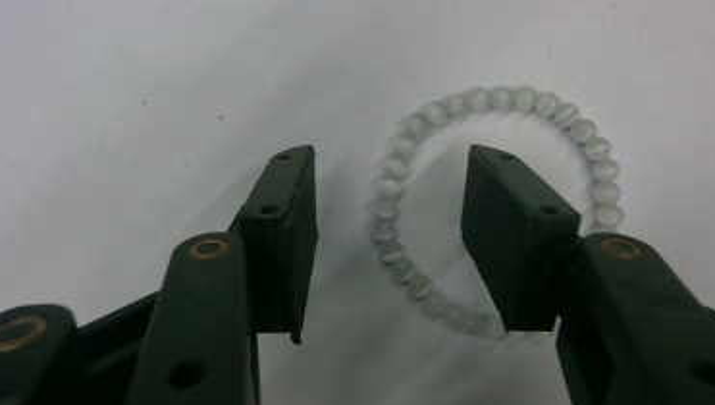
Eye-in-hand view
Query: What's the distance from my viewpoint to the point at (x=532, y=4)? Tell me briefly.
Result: Depth: 0.109 meters.
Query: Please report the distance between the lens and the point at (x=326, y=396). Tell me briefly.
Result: That's 0.114 meters.
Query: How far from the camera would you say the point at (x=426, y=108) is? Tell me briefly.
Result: It's roughly 0.110 meters from the lens.
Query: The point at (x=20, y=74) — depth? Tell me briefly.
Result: The depth is 0.120 meters.
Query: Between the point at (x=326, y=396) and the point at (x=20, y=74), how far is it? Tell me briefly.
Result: 0.126 meters or so.
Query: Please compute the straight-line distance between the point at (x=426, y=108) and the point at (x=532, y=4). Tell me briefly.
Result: Around 0.039 meters.
